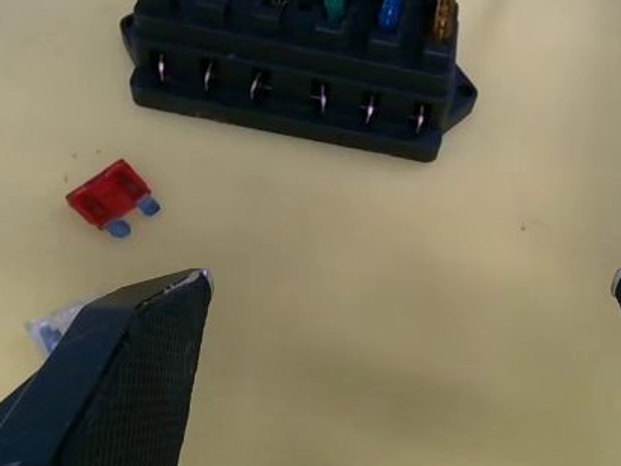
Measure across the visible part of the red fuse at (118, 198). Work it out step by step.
True span ≈ 1.9 cm
Edges: (88, 222), (142, 181)
Apparent span = sqrt((142 - 88)^2 + (222 - 181)^2) = 68 px
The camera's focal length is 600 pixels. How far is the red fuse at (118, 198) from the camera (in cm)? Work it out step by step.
Depth = focal length * true span / apparent span = 600 * 1.9 / 68 = 16.8 cm
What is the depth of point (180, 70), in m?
0.182
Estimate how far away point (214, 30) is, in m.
0.172
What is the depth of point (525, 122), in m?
0.206
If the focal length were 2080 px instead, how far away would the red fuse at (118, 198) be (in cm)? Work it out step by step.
Depth = focal length * true span / apparent span = 2080 * 1.9 / 68 = 58.1 cm
